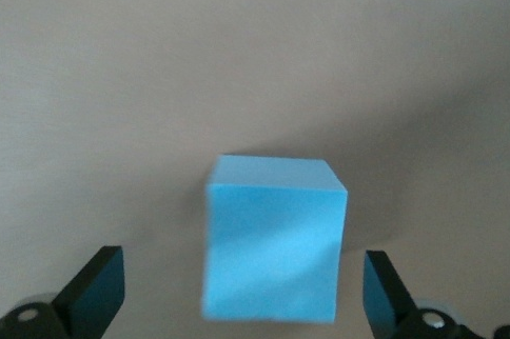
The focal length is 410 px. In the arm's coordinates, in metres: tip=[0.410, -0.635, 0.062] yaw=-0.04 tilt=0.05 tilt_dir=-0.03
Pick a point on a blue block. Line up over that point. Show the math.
Blue block: at (273, 241)
Going straight down, the gripper lands at: (244, 270)
Error right in the image ≈ 0.013 m
Error up in the image ≈ 0.012 m
Image right, in the arm's axes = (cos(yaw), sin(yaw)) = (cos(-0.04), sin(-0.04)) = (0.999, -0.040)
Image up, in the arm's axes = (-sin(yaw), cos(yaw)) = (0.040, 0.999)
Move = error right × image right + error up × image up = 0.013 × (0.999, -0.040) + 0.012 × (0.040, 0.999) = (0.013, 0.011) m
Goal = tip + move = (0.410, -0.635) + (0.013, 0.011) = (0.423, -0.624) m
Length of the move = √(0.013² + 0.011²) = 0.017 m
Lined up already (within 0.02 m)? 0.017 < 0.02, so yes
